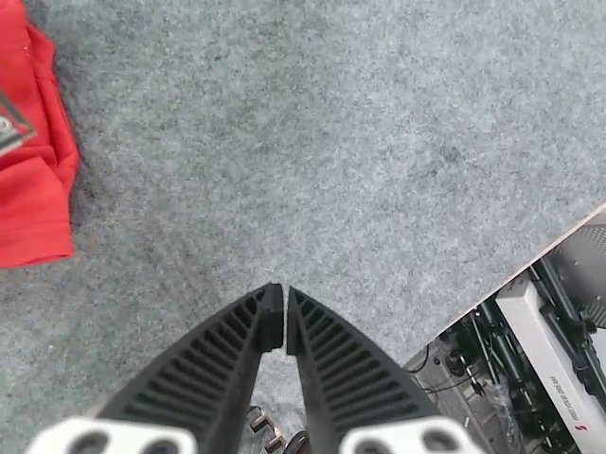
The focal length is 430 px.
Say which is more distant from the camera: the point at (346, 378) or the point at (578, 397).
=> point at (578, 397)
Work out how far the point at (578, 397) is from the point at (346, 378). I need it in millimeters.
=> 1102
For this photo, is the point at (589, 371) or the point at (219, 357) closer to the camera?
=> point at (219, 357)
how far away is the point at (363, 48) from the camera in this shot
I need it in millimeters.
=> 285
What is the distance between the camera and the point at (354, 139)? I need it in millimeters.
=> 282
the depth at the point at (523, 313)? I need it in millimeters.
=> 959
